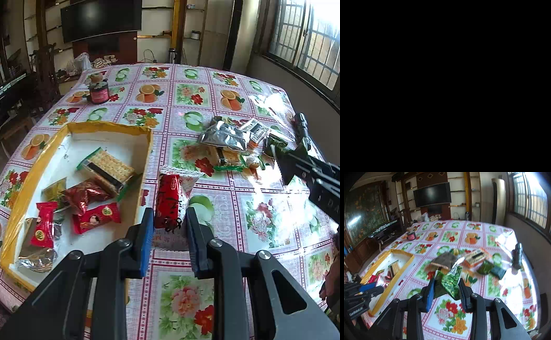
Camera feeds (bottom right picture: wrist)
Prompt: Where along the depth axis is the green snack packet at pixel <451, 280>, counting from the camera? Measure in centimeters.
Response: about 11.1 centimeters

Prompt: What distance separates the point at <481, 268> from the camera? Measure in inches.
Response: about 9.4 inches

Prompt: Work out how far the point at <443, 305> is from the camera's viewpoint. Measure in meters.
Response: about 0.185 meters

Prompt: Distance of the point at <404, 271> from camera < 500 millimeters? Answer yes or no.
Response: yes

